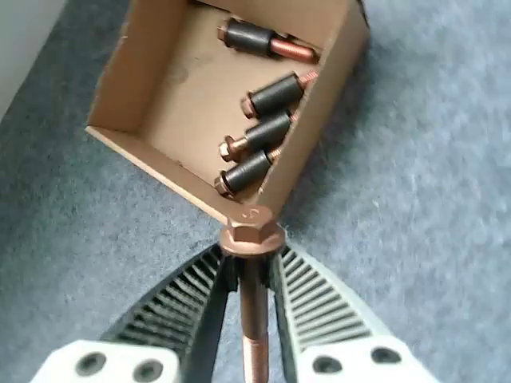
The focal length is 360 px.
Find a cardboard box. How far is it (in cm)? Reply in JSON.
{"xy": [172, 85], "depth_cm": 29.8}
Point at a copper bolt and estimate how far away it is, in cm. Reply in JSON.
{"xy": [252, 235], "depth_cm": 11.3}
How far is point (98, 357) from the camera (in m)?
0.074
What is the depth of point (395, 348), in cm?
7.6
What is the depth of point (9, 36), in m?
0.352
